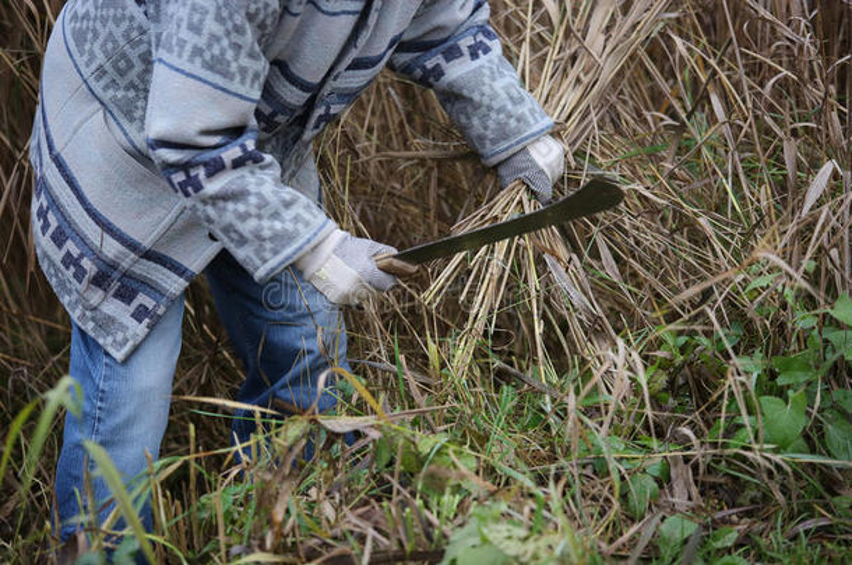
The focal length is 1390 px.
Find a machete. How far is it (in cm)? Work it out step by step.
Pixel: (509, 228)
Opposite edges: (380, 267), (620, 191)
Size in pixels = √((620 - 380)² + (267 - 191)²) = 252 px
True size ≈ 46.0 cm
Depth = focal length · true size / size in pixels = 1390 · 46.0 / 252 = 253.7 cm
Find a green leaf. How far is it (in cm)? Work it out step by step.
Pixel: (784, 419)
Opposite edges: (773, 442), (799, 391)
Size in pixels = √((799 - 773)² + (442 - 391)²) = 57 px
True size ≈ 10.2 cm
Depth = focal length · true size / size in pixels = 1390 · 10.2 / 57 = 248.7 cm
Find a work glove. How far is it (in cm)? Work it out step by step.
Pixel: (345, 268)
Opposite edges: (296, 260), (395, 279)
Size in pixels = √((395 - 296)² + (279 - 260)²) = 101 px
True size ≈ 18.6 cm
Depth = focal length · true size / size in pixels = 1390 · 18.6 / 101 = 256.0 cm
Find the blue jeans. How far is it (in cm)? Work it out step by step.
Pixel: (148, 377)
Opposite edges: (59, 461), (327, 302)
Size in pixels = √((327 - 59)² + (461 - 302)²) = 312 px
True size ≈ 62.7 cm
Depth = focal length · true size / size in pixels = 1390 · 62.7 / 312 = 279.3 cm
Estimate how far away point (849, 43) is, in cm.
315.7
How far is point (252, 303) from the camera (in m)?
2.977
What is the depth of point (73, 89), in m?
2.675
